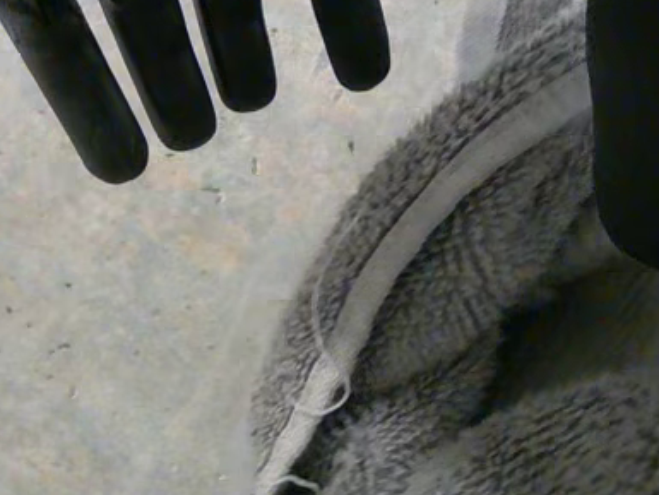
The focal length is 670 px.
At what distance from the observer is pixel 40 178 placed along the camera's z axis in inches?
16.32

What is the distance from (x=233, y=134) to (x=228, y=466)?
0.206 metres

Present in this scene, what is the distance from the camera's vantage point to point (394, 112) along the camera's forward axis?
456 millimetres

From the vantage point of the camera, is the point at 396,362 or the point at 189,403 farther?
the point at 189,403

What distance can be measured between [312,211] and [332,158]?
1.54 inches

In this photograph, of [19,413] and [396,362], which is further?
[19,413]

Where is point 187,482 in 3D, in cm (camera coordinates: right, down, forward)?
(-8.2, 13.5, 38.9)

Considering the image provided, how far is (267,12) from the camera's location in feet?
1.509

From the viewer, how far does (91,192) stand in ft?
1.368

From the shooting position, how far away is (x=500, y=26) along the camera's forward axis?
0.953 ft

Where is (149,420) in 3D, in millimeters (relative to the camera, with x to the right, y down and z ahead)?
(-105, 101, 394)

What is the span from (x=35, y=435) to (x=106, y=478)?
0.048 metres

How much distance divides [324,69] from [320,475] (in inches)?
14.36

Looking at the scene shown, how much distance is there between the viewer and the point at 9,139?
16.42 inches

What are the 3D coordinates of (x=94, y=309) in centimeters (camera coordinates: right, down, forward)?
(-14.1, 3.7, 40.3)

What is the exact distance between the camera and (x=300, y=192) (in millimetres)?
435

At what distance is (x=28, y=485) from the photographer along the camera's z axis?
0.378 meters

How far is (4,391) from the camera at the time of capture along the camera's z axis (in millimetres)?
386

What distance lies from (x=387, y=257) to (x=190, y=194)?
0.314 meters

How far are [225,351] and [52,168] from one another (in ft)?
0.518
